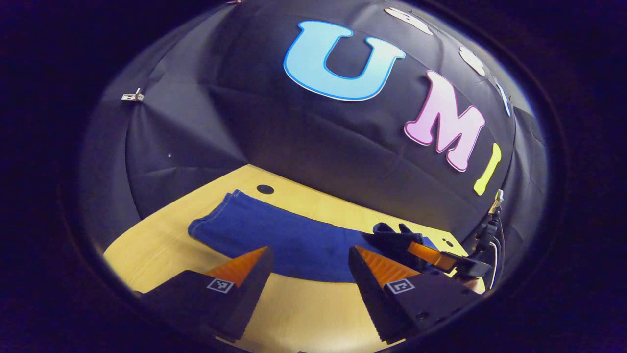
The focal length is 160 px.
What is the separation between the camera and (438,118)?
33.3cm

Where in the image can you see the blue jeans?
(274, 235)

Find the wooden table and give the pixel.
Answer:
(161,235)

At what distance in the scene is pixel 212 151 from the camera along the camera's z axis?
0.486m

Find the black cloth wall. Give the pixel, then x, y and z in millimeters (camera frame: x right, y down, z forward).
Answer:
(294, 147), at (-60, -118, 494)

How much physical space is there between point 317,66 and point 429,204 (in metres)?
0.670

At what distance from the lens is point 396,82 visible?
0.310 metres

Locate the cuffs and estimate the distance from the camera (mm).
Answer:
(220,218), 277 mm

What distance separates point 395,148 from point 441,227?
0.553 m

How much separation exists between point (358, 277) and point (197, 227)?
0.911 feet

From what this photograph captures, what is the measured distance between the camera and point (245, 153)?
1.821 feet

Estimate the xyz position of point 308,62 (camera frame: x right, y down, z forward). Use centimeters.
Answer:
(-1.2, -35.8, 30.9)

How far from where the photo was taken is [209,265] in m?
0.169

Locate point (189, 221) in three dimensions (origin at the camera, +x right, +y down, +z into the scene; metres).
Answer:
(-0.247, 0.096, 0.230)

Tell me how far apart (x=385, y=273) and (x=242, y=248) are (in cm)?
23.8

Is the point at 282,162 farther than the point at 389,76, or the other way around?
the point at 282,162

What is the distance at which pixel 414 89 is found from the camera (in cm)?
31.1

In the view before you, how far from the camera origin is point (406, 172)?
1.490 feet

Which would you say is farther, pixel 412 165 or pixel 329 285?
pixel 412 165

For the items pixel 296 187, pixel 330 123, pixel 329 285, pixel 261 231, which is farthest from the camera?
pixel 296 187

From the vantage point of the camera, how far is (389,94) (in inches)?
13.22
